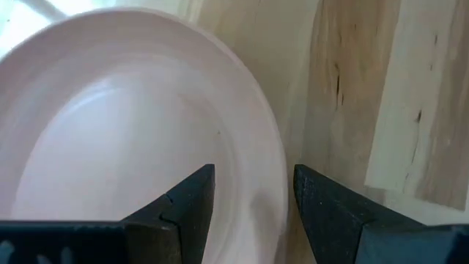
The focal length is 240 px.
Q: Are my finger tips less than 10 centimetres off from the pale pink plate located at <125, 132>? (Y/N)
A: Y
